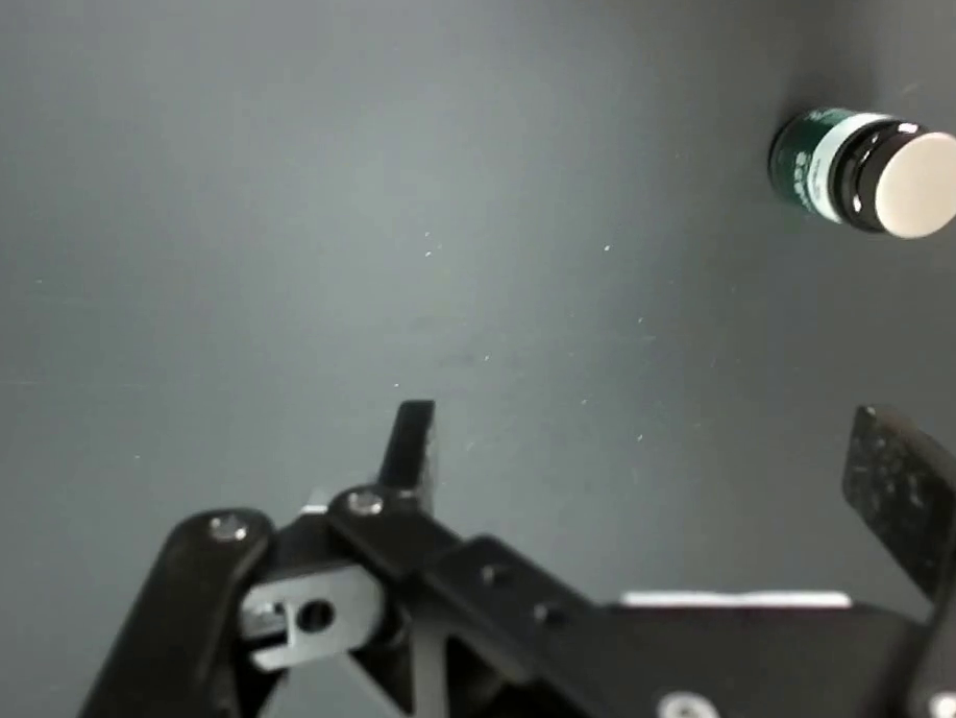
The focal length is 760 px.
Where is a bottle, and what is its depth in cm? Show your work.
Location: (868, 168)
Edges: (854, 226), (885, 115)
Apparent size = √((885 - 854)² + (226 - 115)²) = 115 px
Real size ≈ 6.4 cm
Distance = focal length · real size / apparent size = 760 · 6.4 / 115 = 42.3 cm
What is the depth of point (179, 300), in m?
0.490
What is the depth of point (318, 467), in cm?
55.0
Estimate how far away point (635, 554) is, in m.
0.628
